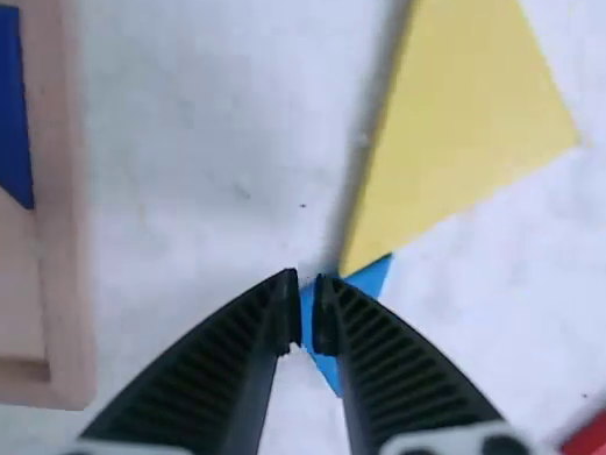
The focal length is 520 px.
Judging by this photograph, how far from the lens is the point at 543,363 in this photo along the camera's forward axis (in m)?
0.144

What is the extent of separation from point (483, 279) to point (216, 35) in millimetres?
91

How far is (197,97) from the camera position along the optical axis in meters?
0.129

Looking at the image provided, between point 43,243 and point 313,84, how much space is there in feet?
0.263

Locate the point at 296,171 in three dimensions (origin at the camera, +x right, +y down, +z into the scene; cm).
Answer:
(-0.2, -1.4, 13.2)

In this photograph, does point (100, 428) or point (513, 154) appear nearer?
point (100, 428)

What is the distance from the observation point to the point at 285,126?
129 millimetres

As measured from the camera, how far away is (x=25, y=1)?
11.8 cm

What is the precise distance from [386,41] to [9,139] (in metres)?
0.092

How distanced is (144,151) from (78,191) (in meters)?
0.019

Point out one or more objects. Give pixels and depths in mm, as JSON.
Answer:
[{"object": "small blue triangle", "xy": [363, 276], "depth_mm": 134}, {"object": "big yellow triangle", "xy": [465, 118], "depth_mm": 117}]

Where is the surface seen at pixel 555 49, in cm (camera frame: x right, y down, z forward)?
(5.7, -4.1, 11.6)

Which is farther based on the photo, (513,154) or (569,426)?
(569,426)

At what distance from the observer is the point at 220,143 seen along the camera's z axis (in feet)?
0.433

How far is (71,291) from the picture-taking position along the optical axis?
0.144m

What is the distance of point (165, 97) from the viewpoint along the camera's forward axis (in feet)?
0.425

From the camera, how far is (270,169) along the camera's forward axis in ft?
0.436
